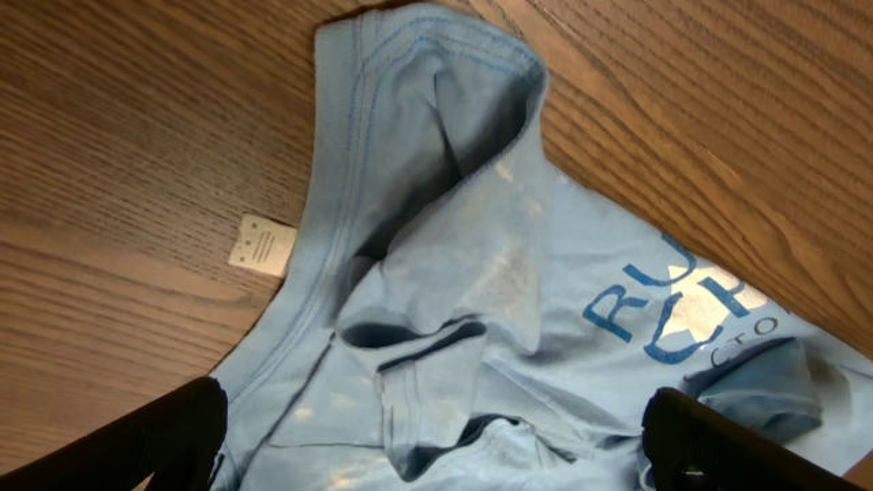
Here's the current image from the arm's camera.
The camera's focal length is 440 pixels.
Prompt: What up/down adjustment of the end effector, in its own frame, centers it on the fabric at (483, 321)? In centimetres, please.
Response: 5.1 cm down

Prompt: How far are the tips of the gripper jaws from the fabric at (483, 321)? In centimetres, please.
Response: approximately 11.5 cm

